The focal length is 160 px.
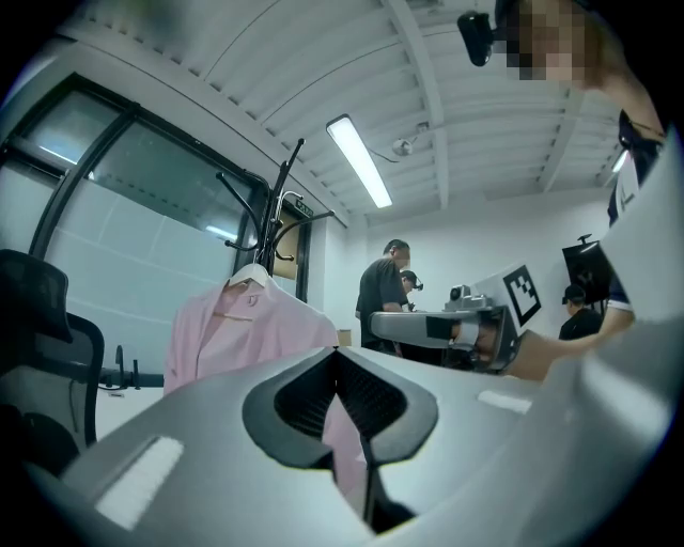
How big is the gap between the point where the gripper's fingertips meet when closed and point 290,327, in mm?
239

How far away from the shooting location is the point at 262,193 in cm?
166.6

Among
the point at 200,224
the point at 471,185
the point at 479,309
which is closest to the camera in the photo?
the point at 479,309

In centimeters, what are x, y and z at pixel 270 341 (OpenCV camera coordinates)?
(-13.9, 14.2, 30.3)

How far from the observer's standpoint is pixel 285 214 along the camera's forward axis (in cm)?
198.3

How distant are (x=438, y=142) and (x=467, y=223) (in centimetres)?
130.1

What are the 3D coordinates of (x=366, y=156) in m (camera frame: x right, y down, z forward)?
(0.234, -0.996, 1.195)

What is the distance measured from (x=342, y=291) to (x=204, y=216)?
1.88 m

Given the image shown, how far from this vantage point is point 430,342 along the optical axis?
129 mm

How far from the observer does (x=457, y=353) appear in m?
0.14

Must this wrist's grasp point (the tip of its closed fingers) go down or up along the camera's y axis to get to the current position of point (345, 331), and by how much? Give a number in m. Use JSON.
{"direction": "down", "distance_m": 0.768}

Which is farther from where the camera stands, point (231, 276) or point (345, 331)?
point (345, 331)

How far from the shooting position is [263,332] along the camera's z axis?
1.017 feet

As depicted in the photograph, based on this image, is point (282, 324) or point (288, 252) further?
point (288, 252)

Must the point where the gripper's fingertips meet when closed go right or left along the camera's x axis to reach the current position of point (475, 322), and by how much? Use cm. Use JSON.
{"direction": "right", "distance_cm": 12.2}

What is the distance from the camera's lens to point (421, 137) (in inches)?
49.57

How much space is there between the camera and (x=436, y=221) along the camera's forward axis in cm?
218.2

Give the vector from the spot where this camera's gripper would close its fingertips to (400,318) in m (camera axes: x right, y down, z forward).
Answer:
(0.049, -0.011, 0.030)

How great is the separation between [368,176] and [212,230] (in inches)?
60.83

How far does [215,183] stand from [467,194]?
10.943ft

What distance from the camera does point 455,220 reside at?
203.1cm

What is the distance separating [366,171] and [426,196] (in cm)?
140.9

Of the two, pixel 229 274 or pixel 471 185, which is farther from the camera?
pixel 471 185

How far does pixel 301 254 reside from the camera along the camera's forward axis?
7.080 feet

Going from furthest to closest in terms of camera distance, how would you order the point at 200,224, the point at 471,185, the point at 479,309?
the point at 471,185 → the point at 200,224 → the point at 479,309

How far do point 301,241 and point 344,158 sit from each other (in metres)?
1.21

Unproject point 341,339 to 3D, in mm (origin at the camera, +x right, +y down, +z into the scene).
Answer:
(37, 883, 2045)
